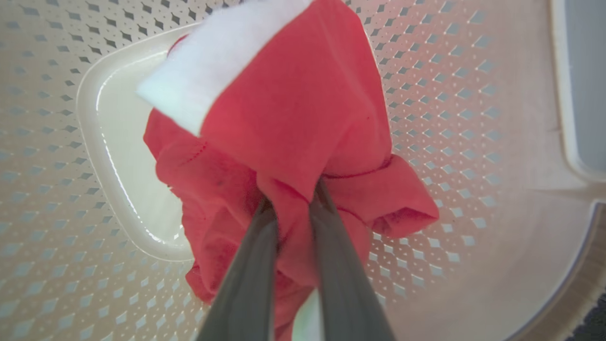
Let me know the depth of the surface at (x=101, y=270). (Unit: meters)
approximately 0.163 meters
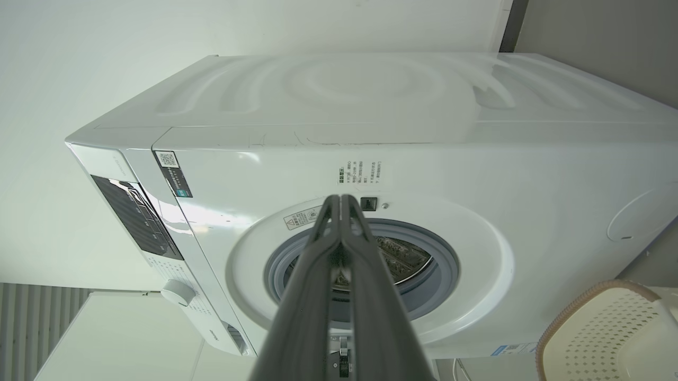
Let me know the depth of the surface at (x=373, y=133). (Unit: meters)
approximately 0.300 meters
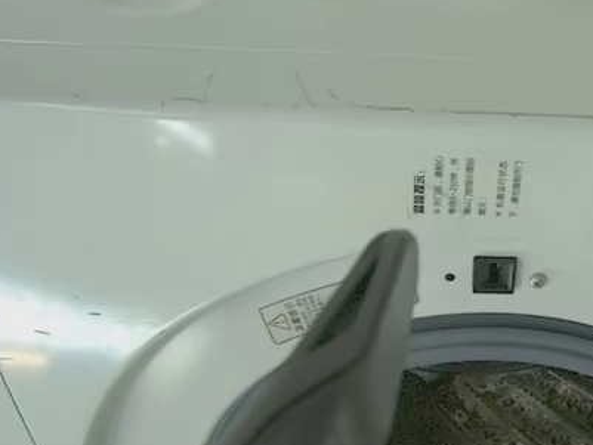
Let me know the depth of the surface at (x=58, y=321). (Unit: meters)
approximately 0.399 meters
